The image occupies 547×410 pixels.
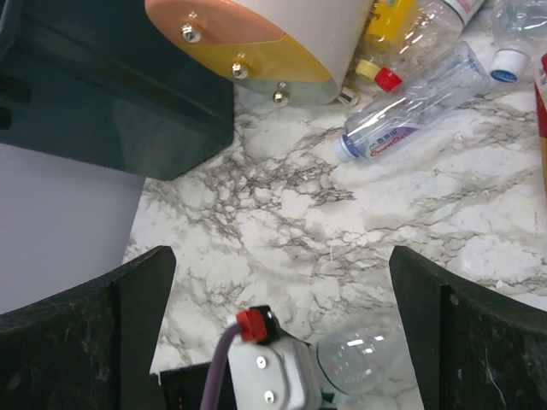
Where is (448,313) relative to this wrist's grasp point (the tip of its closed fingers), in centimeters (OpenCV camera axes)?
(4.2, 0.9, -5.7)

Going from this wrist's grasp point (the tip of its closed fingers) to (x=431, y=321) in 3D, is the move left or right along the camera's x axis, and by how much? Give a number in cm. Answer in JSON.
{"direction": "right", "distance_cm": 4.3}

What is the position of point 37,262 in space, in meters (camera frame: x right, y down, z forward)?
(-0.464, 0.114, 0.753)

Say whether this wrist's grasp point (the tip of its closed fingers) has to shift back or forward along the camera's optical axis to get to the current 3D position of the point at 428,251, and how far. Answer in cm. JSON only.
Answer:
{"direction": "forward", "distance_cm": 23.4}

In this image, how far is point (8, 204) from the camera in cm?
71.2

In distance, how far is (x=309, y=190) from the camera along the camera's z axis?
516mm

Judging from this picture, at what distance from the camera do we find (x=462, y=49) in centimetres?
35.9

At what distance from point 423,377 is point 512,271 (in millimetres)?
276

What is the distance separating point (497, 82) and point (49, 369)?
0.441 meters

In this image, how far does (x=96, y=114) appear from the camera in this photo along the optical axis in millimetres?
532

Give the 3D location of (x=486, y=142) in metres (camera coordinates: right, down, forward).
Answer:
(0.220, -0.065, 0.368)

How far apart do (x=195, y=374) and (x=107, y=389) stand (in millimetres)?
197

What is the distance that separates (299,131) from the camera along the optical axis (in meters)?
0.555

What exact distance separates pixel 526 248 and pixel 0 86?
0.597 m

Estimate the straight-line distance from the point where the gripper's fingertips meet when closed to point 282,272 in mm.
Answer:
372

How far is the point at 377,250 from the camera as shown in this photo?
42.3cm

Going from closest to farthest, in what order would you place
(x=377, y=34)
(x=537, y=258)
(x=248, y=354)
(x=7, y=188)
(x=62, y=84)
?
(x=248, y=354), (x=537, y=258), (x=377, y=34), (x=62, y=84), (x=7, y=188)

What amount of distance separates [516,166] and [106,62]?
0.492 m

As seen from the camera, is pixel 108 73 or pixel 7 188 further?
pixel 7 188

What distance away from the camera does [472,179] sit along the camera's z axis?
37.0 centimetres

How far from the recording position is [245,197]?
603mm

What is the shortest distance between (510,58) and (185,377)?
0.389m

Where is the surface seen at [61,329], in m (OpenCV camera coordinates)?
(-0.044, 0.026, 0.080)

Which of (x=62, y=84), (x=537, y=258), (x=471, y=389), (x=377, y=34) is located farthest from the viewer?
(x=62, y=84)

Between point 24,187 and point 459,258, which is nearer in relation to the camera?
point 459,258

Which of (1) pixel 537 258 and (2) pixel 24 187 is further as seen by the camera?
(2) pixel 24 187

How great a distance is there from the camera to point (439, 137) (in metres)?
0.405
